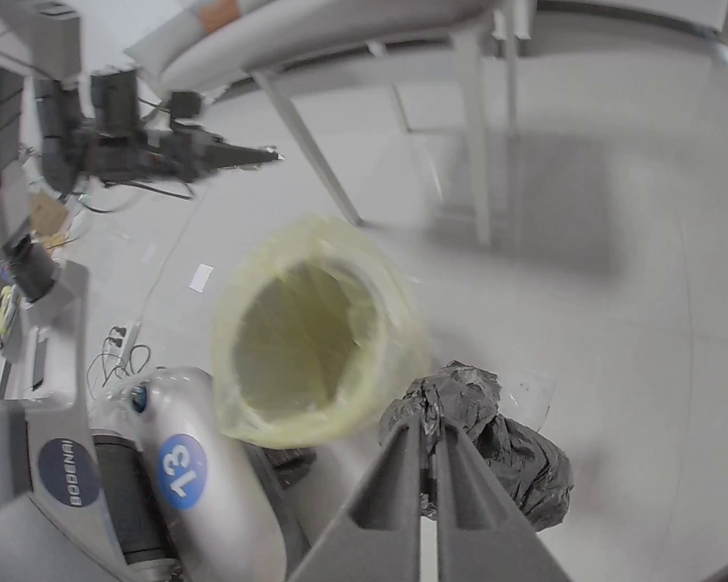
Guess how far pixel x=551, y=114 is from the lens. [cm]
63.7

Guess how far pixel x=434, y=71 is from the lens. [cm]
27.8

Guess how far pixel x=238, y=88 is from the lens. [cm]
184.4

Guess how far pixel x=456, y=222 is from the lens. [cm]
60.9

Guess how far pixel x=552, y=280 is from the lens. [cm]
46.8

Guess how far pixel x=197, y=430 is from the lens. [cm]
35.2

